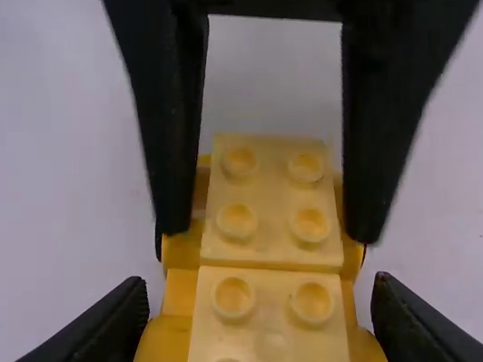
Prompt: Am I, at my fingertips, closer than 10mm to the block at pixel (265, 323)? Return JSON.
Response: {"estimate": false}

